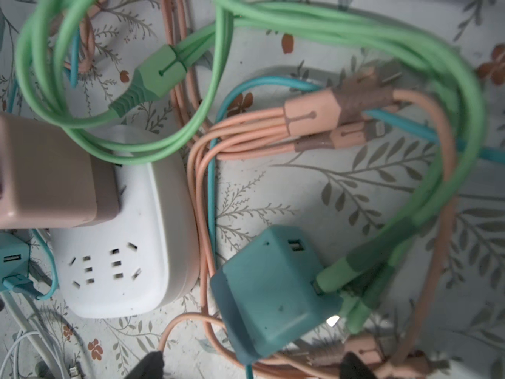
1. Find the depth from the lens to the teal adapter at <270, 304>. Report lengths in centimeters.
Close to 10.0 centimetres.
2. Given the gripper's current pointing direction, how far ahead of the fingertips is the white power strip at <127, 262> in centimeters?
Approximately 5.2 centimetres.
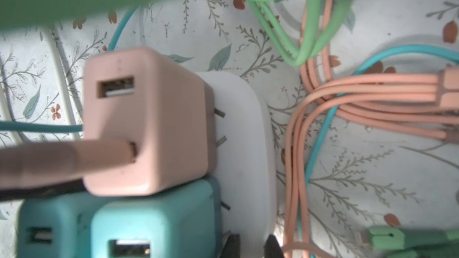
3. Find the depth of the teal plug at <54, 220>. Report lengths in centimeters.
Close to 6.2 centimetres.
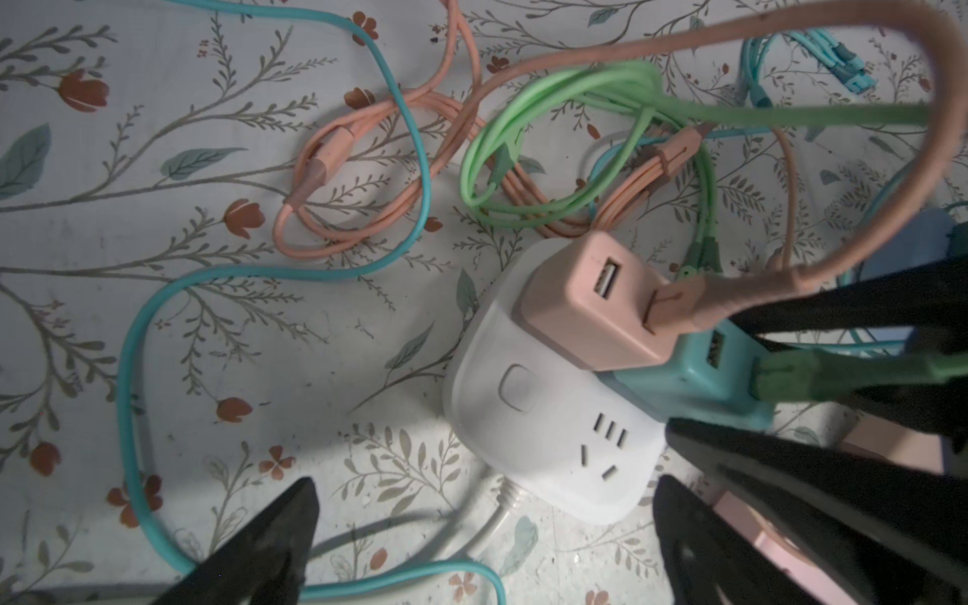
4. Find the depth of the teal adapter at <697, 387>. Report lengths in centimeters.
Close to 10.6 centimetres.
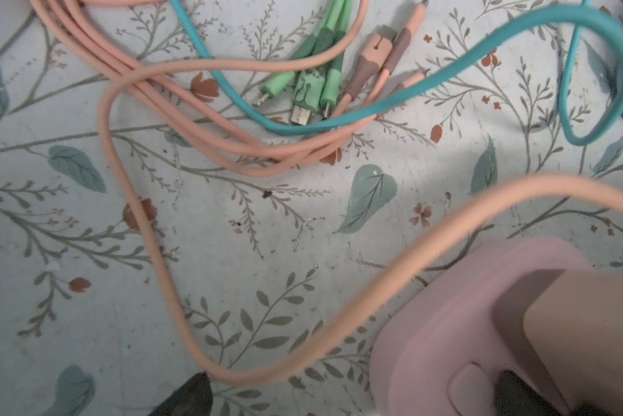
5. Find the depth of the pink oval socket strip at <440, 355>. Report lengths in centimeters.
Close to 9.4 centimetres.
